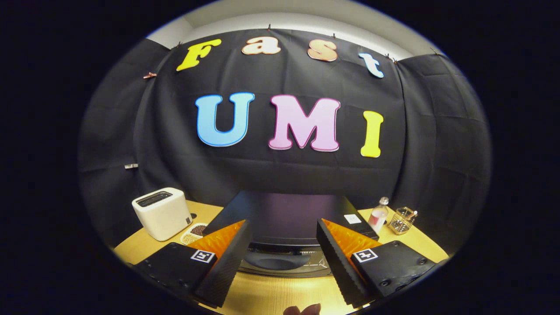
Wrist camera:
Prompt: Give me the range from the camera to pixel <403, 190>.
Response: 26.9 inches

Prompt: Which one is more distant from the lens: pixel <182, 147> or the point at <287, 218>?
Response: Pixel <182, 147>

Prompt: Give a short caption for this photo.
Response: Fisheye gripper view of a tabletop and colourful wall letters

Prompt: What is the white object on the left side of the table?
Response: A toaster

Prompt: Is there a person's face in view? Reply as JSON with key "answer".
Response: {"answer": "no"}

